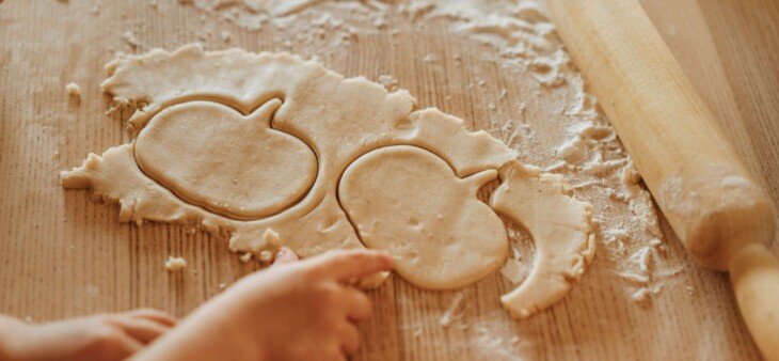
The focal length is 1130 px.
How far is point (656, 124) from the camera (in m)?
0.544
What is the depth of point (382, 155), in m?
0.562
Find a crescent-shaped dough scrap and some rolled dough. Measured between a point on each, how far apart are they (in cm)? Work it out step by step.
Crescent-shaped dough scrap: at (546, 233), depth ≈ 54.3 cm
Rolled dough: at (308, 160), depth ≈ 55.9 cm
Offset across the image ≈ 12.1 cm
Depth offset = 55.9 − 54.3 = 1.6 cm
Distance = √(offset across the image² + depth offset²) = √(12.1² + 1.6²) = 12.2 cm
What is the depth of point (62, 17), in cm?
63.0
